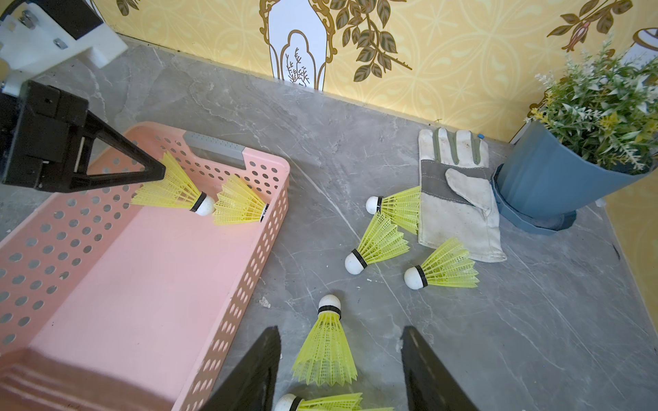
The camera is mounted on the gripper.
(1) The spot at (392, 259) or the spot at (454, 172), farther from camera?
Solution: the spot at (454, 172)
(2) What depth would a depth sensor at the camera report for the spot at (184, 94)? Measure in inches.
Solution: 18.5 inches
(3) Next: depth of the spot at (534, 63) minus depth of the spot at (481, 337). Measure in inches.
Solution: 4.2 inches
